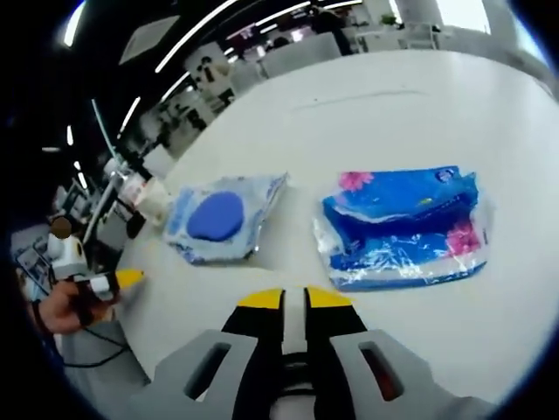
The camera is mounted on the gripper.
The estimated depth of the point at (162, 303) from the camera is 7.5 in.
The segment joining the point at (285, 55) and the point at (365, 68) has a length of 24.8 in.
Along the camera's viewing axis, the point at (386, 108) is 9.4 in out.
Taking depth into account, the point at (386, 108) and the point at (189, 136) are 193.1 in apart.
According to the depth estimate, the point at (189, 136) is 157.7 in from the camera.
